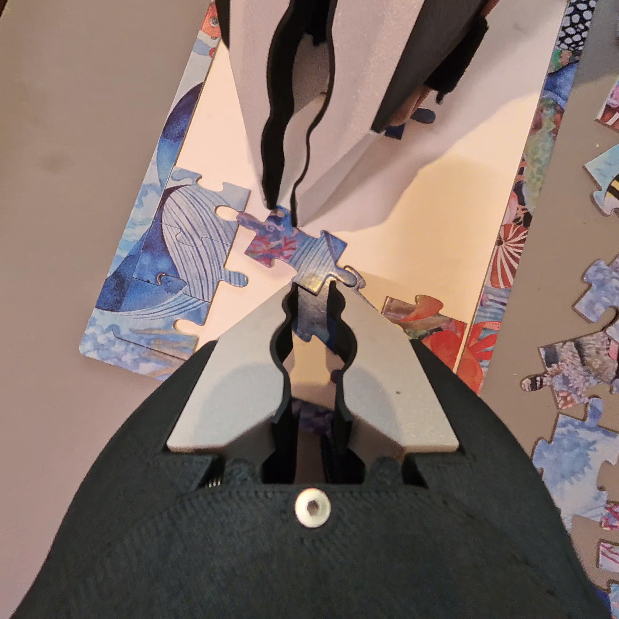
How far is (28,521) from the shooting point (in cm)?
15.2

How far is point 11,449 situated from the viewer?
6.12 inches

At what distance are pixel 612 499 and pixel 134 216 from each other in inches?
11.95

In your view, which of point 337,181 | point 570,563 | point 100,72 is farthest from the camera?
point 100,72

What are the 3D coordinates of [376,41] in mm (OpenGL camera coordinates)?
(21, 81, -86)

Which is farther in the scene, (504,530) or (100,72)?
(100,72)

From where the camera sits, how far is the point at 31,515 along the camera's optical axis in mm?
152

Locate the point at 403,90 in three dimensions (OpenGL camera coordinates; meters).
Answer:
(0.030, 0.070, -0.090)

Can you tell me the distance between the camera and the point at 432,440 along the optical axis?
6.3 cm

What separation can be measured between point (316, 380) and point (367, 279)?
0.063 m

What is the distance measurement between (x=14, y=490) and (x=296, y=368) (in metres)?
0.166

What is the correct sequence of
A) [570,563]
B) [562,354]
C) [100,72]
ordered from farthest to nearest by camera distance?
[100,72] → [562,354] → [570,563]

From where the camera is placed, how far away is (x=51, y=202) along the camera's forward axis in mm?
166

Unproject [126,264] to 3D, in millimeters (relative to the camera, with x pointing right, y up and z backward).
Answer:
(-103, 25, -162)

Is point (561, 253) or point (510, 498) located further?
point (561, 253)

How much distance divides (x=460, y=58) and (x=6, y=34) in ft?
0.845

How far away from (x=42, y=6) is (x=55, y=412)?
240mm

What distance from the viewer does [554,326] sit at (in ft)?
0.499

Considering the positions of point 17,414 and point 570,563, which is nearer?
point 570,563

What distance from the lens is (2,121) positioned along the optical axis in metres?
0.171

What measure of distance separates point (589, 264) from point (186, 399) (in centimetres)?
21.3

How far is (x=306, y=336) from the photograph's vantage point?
0.155 meters

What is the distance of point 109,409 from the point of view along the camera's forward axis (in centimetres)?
15.5
